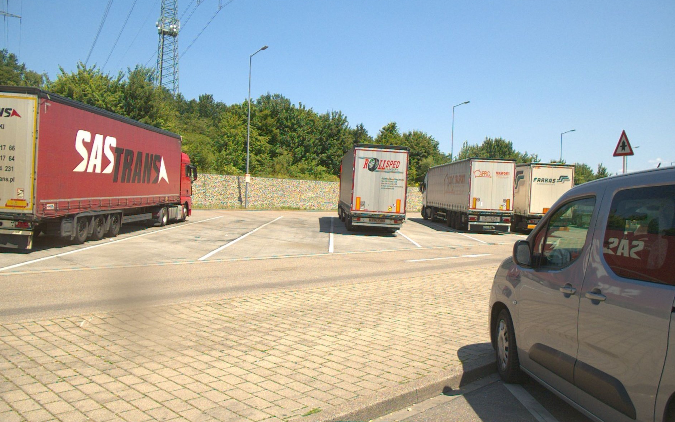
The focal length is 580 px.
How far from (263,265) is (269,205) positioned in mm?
36054

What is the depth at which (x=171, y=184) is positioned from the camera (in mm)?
26704

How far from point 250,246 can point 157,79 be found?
32435 mm

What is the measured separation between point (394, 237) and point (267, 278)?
50.2 ft

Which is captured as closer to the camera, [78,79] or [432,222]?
[432,222]

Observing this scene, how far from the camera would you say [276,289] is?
9961 mm

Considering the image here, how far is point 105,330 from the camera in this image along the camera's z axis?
632 cm

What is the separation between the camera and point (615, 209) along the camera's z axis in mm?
3610

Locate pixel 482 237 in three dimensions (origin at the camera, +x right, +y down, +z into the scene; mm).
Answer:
(7248, 1276, 29023)

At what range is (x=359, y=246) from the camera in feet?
70.9

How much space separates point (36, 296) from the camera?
908 cm

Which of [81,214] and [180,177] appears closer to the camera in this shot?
[81,214]

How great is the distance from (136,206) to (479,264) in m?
13.4

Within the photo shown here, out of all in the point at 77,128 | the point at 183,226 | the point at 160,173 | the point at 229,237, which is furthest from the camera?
the point at 183,226

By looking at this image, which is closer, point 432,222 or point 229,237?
point 229,237

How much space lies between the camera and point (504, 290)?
211 inches

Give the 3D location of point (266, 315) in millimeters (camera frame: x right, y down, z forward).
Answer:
(-882, 1233, 7205)

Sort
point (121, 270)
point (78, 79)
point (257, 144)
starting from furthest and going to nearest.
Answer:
point (257, 144)
point (78, 79)
point (121, 270)

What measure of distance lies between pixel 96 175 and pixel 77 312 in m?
11.6

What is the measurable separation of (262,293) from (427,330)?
3.03 metres

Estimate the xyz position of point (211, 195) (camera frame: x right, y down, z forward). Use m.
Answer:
(-10.07, -1.21, 46.36)

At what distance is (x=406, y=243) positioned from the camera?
23.6m

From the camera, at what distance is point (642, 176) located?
3424 mm
